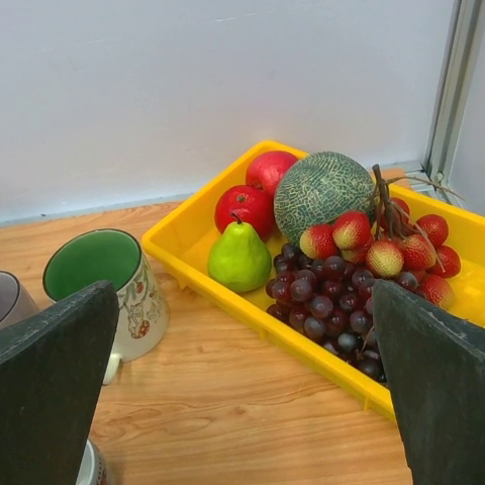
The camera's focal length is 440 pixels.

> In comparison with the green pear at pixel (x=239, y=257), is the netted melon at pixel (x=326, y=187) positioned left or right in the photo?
right
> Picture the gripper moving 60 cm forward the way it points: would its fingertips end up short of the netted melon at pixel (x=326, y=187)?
no
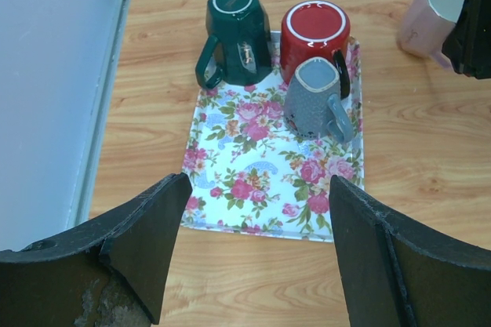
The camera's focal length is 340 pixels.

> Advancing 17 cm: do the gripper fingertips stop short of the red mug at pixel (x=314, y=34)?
yes
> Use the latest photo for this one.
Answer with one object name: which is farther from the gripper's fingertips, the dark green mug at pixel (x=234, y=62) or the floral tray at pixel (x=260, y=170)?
the dark green mug
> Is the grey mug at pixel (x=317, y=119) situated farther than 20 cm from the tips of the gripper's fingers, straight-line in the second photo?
yes
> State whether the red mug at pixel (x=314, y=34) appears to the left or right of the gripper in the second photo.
right
